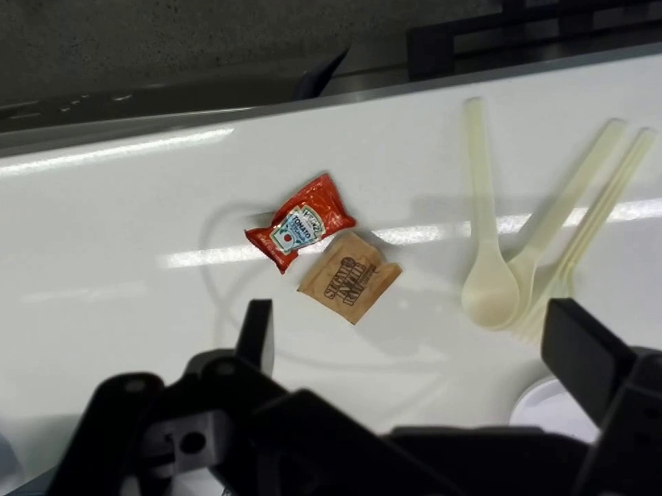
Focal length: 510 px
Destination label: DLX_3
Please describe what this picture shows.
The picture shows a robotic gripper above a white surface holding a red tomato ketchup packet, a brown paper packet, and several pale disposable utensils.

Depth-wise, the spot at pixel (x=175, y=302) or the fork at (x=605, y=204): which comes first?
the fork at (x=605, y=204)

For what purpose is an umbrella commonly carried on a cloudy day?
An umbrella is commonly carried to remain dry in the event of rain.

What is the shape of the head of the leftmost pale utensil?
The head of that utensil is a rounded oval.

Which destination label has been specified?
The label is DLX_3.

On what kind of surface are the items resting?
The items are resting on a glossy white tabletop.

